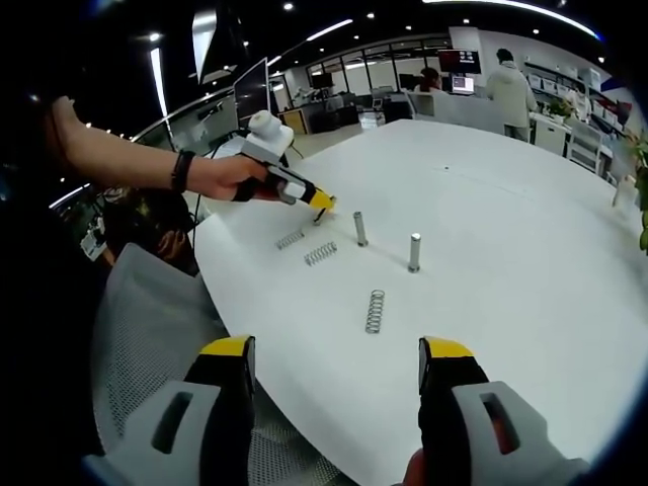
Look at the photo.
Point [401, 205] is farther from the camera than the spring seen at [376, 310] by 0.149 metres.
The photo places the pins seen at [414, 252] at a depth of 0.253 metres.
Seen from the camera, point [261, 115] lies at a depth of 0.257 metres.
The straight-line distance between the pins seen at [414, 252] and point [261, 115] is 0.284 metres.
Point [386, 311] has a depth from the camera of 0.241 metres.
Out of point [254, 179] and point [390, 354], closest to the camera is point [390, 354].
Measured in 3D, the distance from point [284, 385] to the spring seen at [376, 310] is 0.139 metres.
